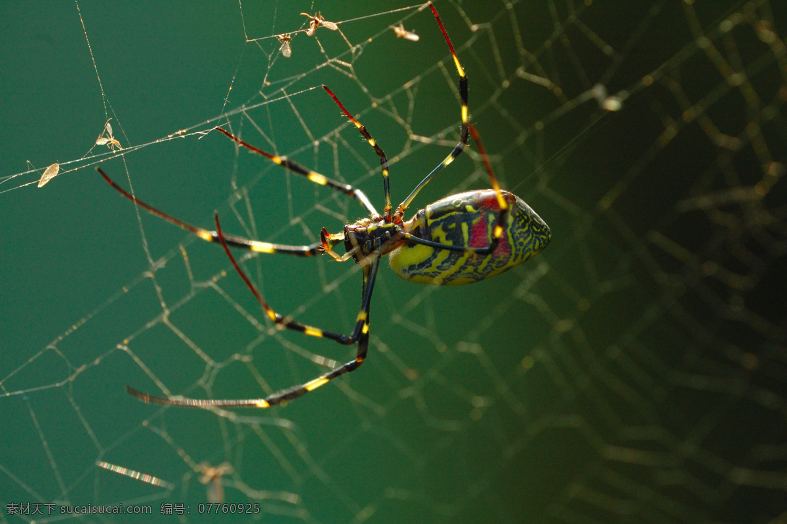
Quick one: depth of the spider? Reply in plain English. Estimated at 64mm.
How far is the spot at pixel <296, 374> from where the picture was taken? Reply in plain English. It's about 86mm away.
Find the real distance, not the image one, between the spider at <409, 244> and the spot at pixel <296, 374>. Reply in plain English. Just about 32mm.
Please compute the straight-line distance between the spot at pixel <117, 323> and the spot at pixel <457, 215>. Reply in plain English. Straight line: 42mm.
How far does the camera sit from the spot at pixel <369, 34>? Reply in plain English. Roughly 88mm from the viewpoint.
